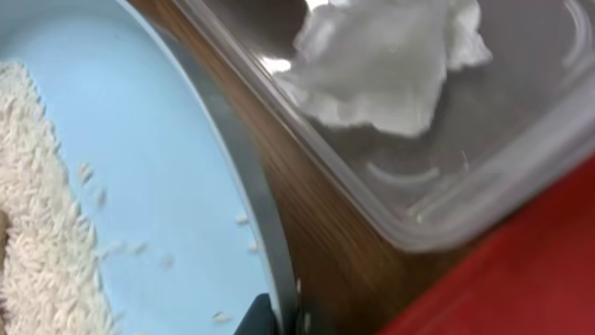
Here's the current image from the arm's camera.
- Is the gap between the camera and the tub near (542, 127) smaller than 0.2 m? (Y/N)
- N
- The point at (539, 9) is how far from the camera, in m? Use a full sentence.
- The point at (539, 9) lies at roughly 0.253 m from the camera.
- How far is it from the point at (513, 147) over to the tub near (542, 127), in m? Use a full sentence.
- Taking depth into account, the point at (513, 147) and the tub near (542, 127) are 0.018 m apart.
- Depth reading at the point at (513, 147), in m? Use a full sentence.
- The point at (513, 147) lies at roughly 0.242 m from the camera.
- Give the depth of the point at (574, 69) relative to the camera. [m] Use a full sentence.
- The range from the camera to the point at (574, 69) is 0.244 m.
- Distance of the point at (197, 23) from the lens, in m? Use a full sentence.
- In camera coordinates, the point at (197, 23) has a depth of 0.284 m.
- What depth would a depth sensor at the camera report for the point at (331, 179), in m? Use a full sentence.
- Seen from the camera, the point at (331, 179) lies at a depth of 0.259 m.
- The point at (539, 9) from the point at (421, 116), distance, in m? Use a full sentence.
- Going straight from the point at (539, 9) to the point at (421, 116) covers 0.100 m.
